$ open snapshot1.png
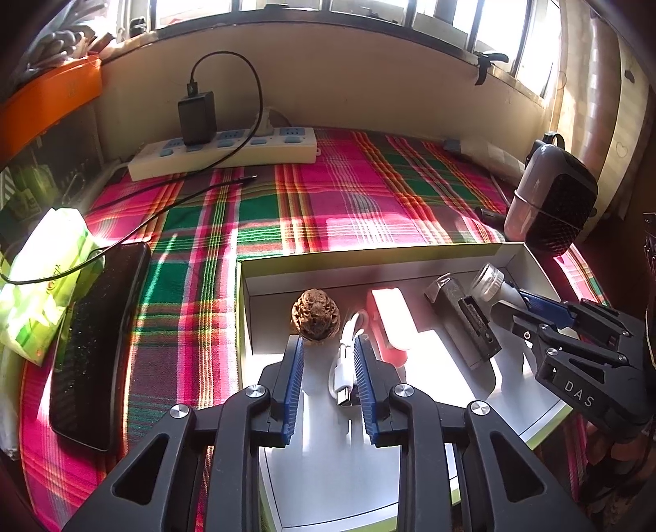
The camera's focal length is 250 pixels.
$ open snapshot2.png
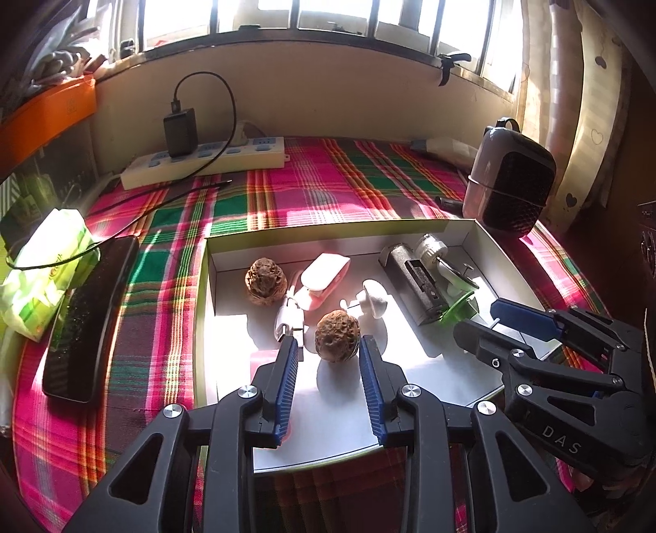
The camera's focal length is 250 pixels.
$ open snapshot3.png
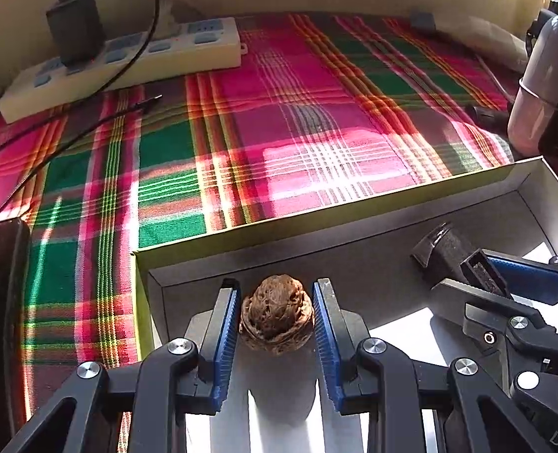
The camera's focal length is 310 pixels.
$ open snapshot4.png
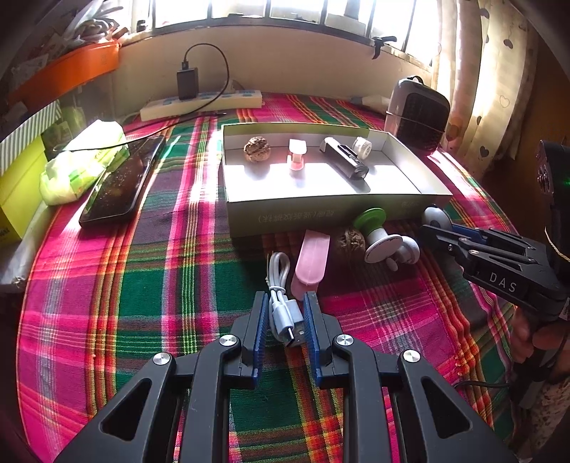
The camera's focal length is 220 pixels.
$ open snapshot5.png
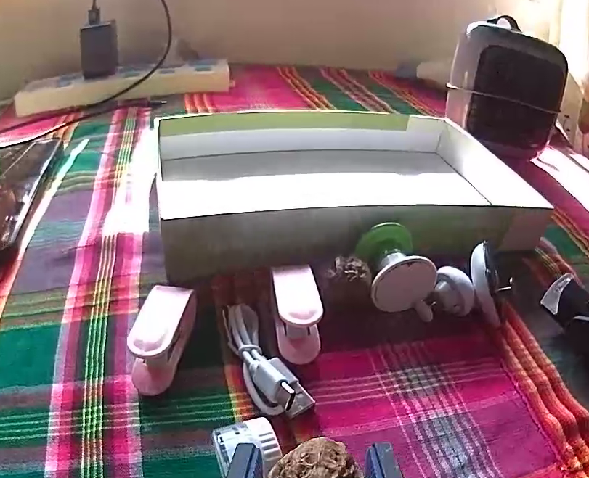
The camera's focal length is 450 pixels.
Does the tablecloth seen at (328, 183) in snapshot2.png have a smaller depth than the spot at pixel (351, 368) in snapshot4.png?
nope
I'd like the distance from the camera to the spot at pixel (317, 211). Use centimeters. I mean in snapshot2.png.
25.2 cm
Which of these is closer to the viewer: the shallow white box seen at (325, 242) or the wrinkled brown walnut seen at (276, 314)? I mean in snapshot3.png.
the wrinkled brown walnut
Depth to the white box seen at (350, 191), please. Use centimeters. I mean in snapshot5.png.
30.9 cm
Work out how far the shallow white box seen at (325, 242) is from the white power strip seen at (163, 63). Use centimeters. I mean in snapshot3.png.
20.6 cm
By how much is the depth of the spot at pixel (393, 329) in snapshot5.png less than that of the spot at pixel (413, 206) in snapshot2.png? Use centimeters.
7.5 cm
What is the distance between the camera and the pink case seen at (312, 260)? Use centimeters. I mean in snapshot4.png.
13.6 cm
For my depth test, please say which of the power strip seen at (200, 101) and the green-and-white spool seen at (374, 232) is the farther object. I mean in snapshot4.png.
the power strip
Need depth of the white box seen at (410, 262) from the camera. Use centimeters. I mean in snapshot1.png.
16.7 cm
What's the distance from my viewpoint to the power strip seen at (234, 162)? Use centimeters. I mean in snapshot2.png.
29.7 cm
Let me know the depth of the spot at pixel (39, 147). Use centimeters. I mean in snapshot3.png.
18.8 cm
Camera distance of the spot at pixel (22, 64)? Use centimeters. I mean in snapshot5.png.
52.1 cm
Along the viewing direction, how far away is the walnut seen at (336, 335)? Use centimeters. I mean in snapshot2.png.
13.3 cm
